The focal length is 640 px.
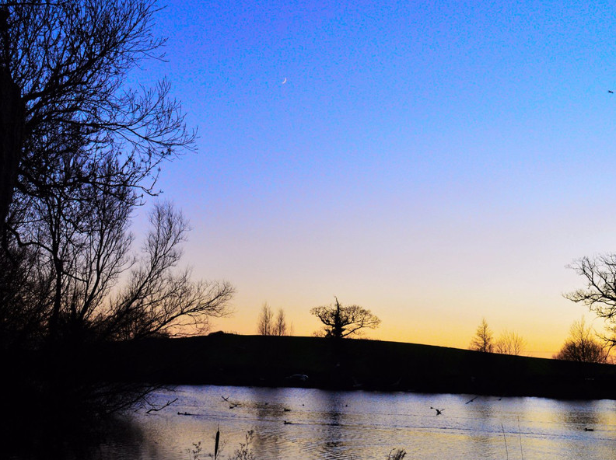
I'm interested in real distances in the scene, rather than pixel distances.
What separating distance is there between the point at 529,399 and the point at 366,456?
3907 cm

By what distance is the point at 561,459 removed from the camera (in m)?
23.4

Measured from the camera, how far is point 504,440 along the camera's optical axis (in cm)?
2817

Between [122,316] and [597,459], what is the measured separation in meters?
18.7

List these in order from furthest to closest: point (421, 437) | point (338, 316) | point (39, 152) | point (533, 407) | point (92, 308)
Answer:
point (338, 316), point (533, 407), point (421, 437), point (92, 308), point (39, 152)

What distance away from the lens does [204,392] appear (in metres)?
50.2

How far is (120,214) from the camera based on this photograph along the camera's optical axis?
26578 millimetres

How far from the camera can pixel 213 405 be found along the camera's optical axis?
3941 cm

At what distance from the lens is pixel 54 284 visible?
21330 millimetres

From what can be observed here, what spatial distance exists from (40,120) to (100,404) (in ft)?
49.9

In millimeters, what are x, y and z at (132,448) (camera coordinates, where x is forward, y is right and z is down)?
(21446, -5856, 7335)

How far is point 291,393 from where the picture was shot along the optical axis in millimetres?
54273

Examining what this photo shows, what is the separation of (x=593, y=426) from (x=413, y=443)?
1550 centimetres

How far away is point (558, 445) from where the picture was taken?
88.7 feet

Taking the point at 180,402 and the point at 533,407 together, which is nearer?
the point at 180,402

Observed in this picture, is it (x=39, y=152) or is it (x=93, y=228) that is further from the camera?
(x=93, y=228)

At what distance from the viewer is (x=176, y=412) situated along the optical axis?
3401 centimetres

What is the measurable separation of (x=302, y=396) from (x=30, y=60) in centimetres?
4325

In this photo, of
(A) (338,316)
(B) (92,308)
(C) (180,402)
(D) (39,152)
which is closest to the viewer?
(D) (39,152)

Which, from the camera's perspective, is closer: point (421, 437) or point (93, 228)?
point (93, 228)

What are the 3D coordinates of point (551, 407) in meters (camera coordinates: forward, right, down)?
(47.91, 18.91, 13.83)

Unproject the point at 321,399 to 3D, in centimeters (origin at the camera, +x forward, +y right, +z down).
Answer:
(4885, 106, 1318)

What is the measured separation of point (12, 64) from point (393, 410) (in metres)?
36.0
